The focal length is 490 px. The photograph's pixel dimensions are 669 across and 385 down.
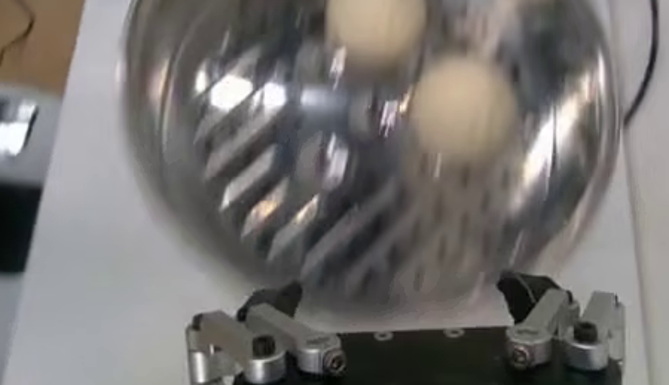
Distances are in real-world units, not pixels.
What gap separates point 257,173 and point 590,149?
216 millimetres

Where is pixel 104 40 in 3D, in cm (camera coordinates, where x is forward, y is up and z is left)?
(49.9, 15.1, 22.7)

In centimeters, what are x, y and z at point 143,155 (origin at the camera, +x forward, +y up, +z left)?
(26.3, 2.0, 9.9)

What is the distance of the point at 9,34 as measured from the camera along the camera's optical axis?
1236 millimetres

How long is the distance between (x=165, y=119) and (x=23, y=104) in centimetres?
84.9

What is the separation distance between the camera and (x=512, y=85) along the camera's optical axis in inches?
13.33

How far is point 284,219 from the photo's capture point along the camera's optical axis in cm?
33.3

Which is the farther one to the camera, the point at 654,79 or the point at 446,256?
the point at 654,79

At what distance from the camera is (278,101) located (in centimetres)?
35.1

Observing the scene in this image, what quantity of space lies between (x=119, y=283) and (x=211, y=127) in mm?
195

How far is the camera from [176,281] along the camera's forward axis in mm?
456

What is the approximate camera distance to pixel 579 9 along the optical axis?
30.1 centimetres

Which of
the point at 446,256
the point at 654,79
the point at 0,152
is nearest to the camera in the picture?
the point at 446,256

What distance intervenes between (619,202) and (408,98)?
329 millimetres

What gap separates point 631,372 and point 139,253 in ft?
1.639

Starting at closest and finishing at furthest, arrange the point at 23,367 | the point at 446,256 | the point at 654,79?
the point at 446,256
the point at 23,367
the point at 654,79

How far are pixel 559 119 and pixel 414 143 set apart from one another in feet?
0.329

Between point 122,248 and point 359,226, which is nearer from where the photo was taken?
point 359,226

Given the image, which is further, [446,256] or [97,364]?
[97,364]

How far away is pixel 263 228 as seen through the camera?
1.085 feet

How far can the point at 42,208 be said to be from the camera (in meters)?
0.458

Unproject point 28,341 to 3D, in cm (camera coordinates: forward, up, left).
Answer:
(43.1, -12.3, 25.2)

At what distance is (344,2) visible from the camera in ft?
1.125
